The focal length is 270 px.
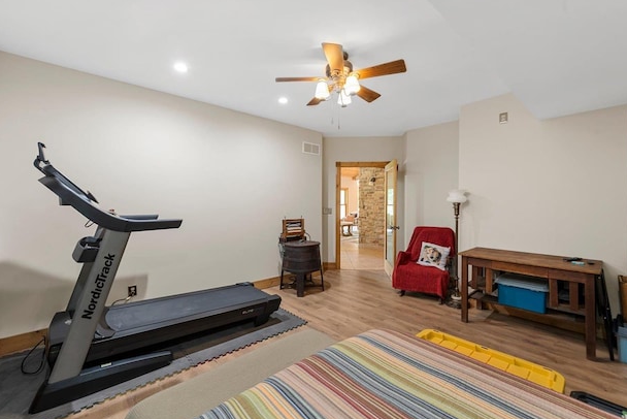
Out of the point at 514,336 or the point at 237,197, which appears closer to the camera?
the point at 514,336

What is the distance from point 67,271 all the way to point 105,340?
3.55ft

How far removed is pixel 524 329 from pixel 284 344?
2685 mm

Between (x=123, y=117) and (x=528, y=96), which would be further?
(x=123, y=117)

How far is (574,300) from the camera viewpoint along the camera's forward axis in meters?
2.43

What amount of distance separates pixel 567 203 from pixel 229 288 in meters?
3.92

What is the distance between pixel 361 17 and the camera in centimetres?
186

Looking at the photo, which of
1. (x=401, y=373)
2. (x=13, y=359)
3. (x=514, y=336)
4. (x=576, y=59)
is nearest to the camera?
(x=401, y=373)

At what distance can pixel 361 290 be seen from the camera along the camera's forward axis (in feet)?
13.6

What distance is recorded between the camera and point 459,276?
12.8 ft

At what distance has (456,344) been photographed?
2.07m

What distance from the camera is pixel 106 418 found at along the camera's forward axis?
167cm

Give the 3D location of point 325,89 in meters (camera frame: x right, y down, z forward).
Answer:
(0.10, -1.02, 2.24)

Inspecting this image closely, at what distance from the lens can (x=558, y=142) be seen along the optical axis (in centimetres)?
289

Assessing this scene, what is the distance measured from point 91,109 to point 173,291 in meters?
2.18

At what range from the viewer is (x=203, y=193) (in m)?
3.54

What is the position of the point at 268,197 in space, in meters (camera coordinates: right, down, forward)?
(-0.73, -0.19, 4.25)

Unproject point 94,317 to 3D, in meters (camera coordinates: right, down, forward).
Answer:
(-1.56, 0.76, 1.87)

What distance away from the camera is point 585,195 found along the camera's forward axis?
9.06 feet

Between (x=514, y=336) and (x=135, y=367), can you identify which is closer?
(x=135, y=367)

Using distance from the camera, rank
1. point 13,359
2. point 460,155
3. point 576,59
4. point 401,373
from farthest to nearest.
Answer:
point 460,155
point 13,359
point 576,59
point 401,373

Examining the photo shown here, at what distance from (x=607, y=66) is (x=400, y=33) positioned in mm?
1442

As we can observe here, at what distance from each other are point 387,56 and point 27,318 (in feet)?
13.2
